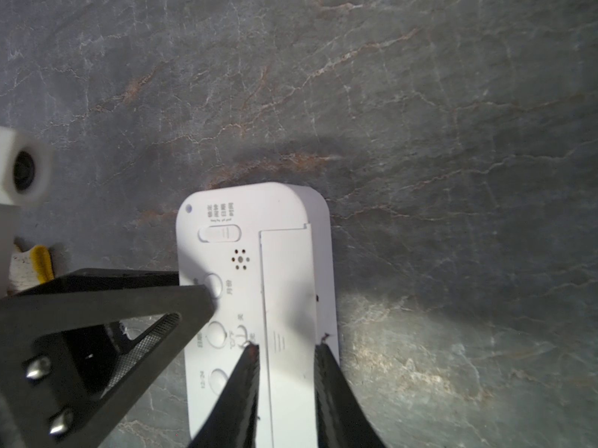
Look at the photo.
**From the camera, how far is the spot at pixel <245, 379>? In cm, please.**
8

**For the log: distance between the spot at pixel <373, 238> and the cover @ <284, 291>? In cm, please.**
6

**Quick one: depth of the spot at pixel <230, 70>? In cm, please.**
17

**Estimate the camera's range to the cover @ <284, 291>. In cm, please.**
11

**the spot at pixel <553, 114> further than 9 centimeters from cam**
yep

